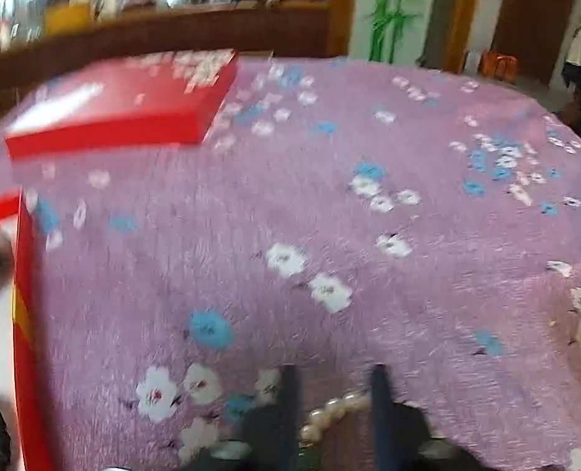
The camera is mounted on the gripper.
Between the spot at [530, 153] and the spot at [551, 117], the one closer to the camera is the spot at [530, 153].
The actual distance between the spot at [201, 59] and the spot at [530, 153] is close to 43.8 centimetres.
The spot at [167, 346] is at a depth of 18.3 centimetres.
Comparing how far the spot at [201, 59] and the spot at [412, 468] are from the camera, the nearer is the spot at [412, 468].
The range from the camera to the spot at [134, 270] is 22.3 centimetres.
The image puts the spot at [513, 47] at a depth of 343.3 centimetres.
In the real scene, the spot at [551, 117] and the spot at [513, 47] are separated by 409.7 centimetres, point to point.
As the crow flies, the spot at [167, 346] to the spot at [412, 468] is 14.6 centimetres.
